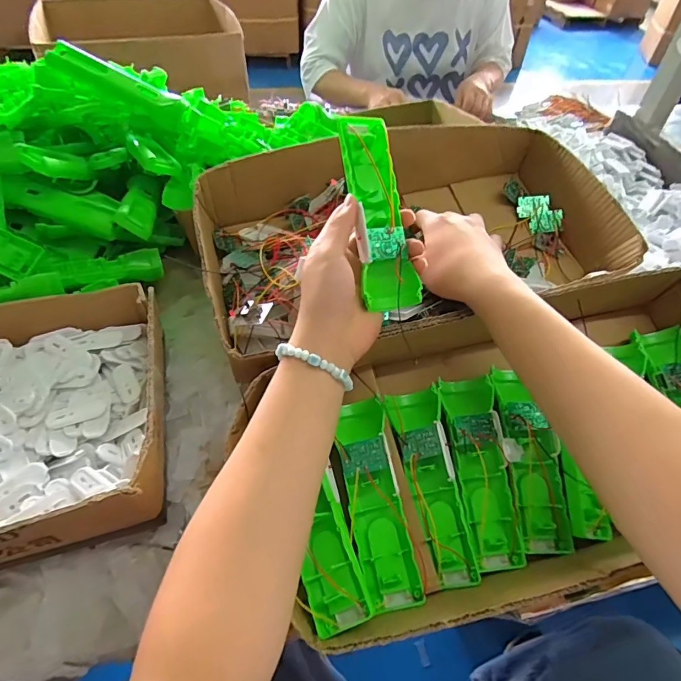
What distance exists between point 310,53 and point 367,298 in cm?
98.2

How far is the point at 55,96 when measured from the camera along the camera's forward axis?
0.52 m

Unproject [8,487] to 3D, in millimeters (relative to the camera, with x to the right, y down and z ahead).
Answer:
(-257, 114, 337)

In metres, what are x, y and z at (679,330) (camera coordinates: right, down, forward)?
(0.325, -0.010, 0.416)

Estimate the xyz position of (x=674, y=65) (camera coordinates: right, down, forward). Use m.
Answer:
(0.561, -0.462, 0.730)

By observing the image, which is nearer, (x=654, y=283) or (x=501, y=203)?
(x=654, y=283)

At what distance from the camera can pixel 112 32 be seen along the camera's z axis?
1.54 metres

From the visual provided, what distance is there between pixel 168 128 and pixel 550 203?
494 mm

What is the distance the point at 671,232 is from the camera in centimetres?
64.8

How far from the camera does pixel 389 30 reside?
39.79 inches

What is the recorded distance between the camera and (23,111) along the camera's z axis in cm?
49.7

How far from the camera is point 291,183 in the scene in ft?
1.64

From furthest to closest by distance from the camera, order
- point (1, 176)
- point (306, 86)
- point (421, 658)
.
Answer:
point (306, 86)
point (421, 658)
point (1, 176)

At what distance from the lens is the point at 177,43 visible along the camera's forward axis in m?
1.31

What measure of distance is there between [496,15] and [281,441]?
1.19 metres

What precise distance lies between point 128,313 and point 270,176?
0.21 m

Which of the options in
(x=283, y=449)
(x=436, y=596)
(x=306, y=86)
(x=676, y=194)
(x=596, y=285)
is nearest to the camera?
(x=283, y=449)

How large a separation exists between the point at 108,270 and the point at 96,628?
343 millimetres

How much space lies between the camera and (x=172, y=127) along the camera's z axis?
567 millimetres

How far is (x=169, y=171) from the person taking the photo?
0.51m

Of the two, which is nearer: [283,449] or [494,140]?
[283,449]

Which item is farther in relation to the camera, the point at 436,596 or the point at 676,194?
the point at 676,194

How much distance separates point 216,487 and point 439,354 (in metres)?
0.26
